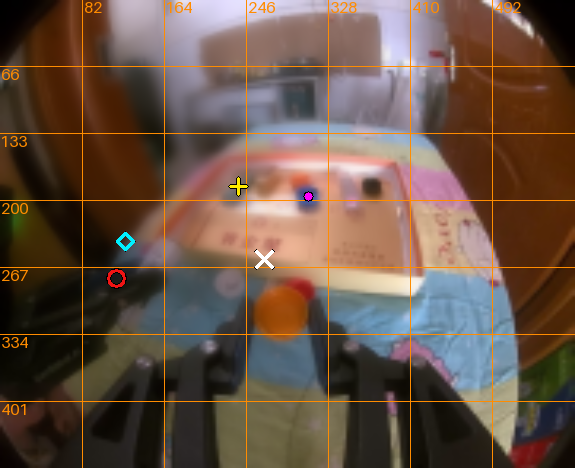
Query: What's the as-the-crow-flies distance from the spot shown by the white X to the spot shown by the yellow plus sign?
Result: The distance is about 16.7 cm.
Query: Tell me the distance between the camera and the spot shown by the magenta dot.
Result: 29.7 cm or so.
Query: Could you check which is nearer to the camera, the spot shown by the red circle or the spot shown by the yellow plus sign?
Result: It's the spot shown by the red circle.
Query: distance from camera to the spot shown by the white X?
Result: The spot shown by the white X sits about 20.0 cm away.
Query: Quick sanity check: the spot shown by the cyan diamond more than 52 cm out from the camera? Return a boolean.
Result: False
